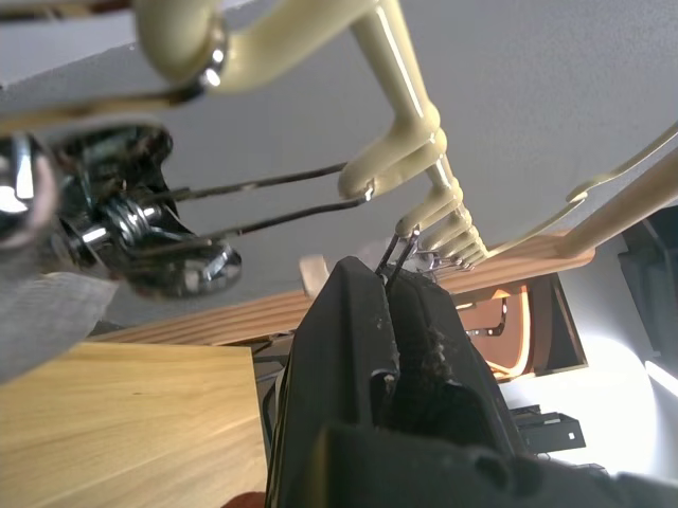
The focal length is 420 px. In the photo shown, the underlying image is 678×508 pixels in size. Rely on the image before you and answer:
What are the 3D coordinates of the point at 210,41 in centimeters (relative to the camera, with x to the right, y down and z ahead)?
(-2.0, -3.3, 6.6)

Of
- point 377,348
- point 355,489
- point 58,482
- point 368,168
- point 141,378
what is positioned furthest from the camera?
point 141,378

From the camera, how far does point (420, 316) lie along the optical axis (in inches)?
2.91

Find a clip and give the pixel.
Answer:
(391,259)

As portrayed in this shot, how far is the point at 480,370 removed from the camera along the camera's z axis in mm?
68

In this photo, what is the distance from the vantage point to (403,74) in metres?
0.08

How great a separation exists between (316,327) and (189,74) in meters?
0.05

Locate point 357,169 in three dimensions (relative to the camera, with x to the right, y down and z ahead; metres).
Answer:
(0.005, -0.020, 0.098)

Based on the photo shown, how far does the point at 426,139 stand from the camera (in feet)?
0.30

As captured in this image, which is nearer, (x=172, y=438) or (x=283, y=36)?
(x=283, y=36)

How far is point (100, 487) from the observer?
0.28 m

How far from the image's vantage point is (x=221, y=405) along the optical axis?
1.467ft

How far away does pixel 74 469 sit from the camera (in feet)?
0.90

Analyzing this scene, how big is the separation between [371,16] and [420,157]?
33 mm

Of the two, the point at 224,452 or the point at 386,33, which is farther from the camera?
the point at 224,452

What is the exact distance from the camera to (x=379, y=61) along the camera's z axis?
8.1cm

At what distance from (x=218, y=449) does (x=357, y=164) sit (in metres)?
0.40
